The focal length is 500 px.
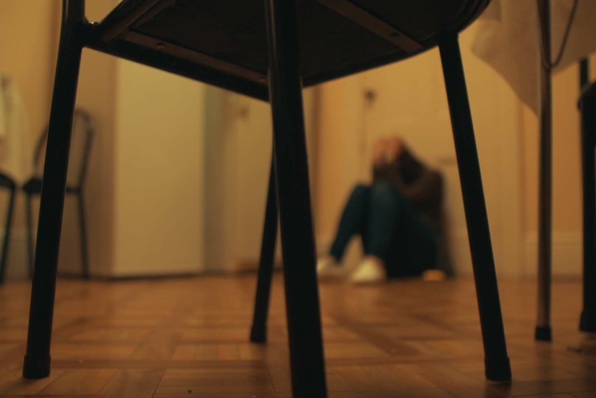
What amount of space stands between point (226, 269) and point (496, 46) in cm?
232

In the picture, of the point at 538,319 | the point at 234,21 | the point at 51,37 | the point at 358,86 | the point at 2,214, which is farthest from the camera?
the point at 358,86

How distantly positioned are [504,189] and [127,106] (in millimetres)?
1848

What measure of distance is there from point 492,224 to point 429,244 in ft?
1.26

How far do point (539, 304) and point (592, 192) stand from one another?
21 cm

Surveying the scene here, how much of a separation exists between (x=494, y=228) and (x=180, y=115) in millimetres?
1656

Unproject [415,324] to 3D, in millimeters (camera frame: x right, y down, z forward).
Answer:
(220, 234, 944)

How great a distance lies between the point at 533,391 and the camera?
48 cm

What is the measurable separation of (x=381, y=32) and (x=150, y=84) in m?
2.05

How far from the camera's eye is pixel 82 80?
2.02 m

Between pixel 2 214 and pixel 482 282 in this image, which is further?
pixel 2 214

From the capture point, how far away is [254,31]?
19.2 inches

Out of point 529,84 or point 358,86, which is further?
point 358,86

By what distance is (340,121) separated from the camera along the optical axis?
303 cm

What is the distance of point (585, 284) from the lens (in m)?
0.81

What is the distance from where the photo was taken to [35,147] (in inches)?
84.0

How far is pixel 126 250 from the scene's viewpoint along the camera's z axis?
2.24 m

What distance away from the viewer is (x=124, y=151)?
7.47 ft

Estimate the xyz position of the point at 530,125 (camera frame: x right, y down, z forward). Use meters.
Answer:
(1.15, -0.36, 2.49)

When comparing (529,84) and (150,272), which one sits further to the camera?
(150,272)

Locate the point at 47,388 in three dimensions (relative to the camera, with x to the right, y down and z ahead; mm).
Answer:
(-240, 181, 483)

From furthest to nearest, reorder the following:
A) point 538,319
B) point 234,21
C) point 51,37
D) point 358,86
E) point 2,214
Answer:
point 358,86, point 2,214, point 51,37, point 538,319, point 234,21

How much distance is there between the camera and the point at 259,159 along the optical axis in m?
2.97
